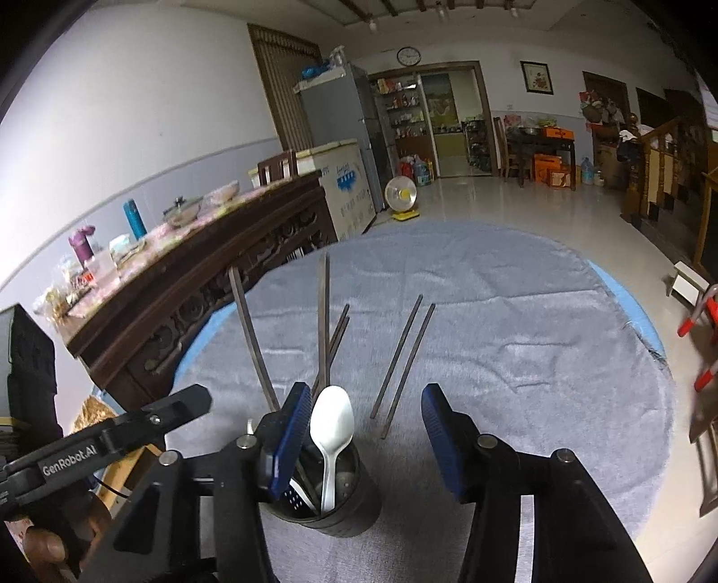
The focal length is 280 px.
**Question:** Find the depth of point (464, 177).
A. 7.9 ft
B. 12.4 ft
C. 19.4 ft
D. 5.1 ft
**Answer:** B

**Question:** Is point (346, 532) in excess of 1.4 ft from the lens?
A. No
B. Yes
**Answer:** A

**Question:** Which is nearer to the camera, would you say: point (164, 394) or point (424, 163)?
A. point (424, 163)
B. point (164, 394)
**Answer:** B

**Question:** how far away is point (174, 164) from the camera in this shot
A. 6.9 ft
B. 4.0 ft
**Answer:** B

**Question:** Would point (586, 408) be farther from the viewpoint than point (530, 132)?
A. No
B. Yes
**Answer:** A

